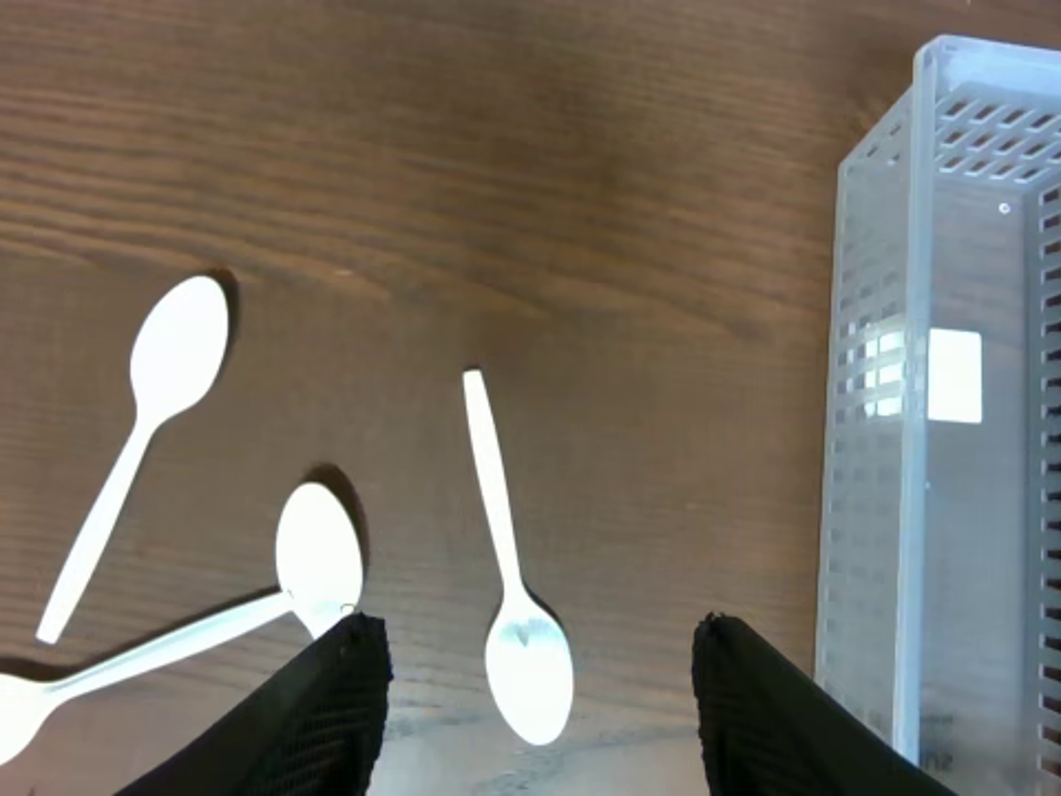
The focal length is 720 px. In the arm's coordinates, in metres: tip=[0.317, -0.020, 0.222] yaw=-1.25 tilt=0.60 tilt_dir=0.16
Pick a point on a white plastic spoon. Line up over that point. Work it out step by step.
White plastic spoon: at (524, 648)
Where the gripper would land: (475, 545)
Offset right in the picture: about 0.022 m
Offset up in the picture: about -0.045 m
Picture right, in the arm's axes = (cos(yaw), sin(yaw)) = (cos(-1.25), sin(-1.25)) = (0.315, -0.949)
Picture up, in the arm's axes = (-sin(yaw), cos(yaw)) = (0.949, 0.315)
Move = offset right * picture right + offset up * picture up = 0.022 * (0.315, -0.949) + (-0.045) * (0.949, 0.315) = (-0.036, -0.035) m
Target = tip + move = (0.317, -0.020) + (-0.036, -0.035) = (0.281, -0.055) m
Distance to move = sqrt((-0.036)^2 + (-0.035)^2) = 0.050 m
Lined up to begin with (within 0.02 m)? 0.050 >= 0.02, so no
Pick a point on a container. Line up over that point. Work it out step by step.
Container: at (1026, 615)
Where the gripper would land: (475, 545)
Offset right in the picture: about 0.264 m
Offset up in the picture: about -0.034 m
Picture right, in the arm's axes = (cos(yaw), sin(yaw)) = (cos(-1.25), sin(-1.25)) = (0.315, -0.949)
Picture up, in the arm's axes = (-sin(yaw), cos(yaw)) = (0.949, 0.315)
Move = offset right * picture right + offset up * picture up = 0.264 * (0.315, -0.949) + (-0.034) * (0.949, 0.315) = (0.051, -0.261) m
Target = tip + move = (0.317, -0.020) + (0.051, -0.261) = (0.368, -0.281) m
Distance to move = sqrt(0.051^2 + (-0.261)^2) = 0.266 m
Lined up to begin with (within 0.02 m)? 0.266 >= 0.02, so no
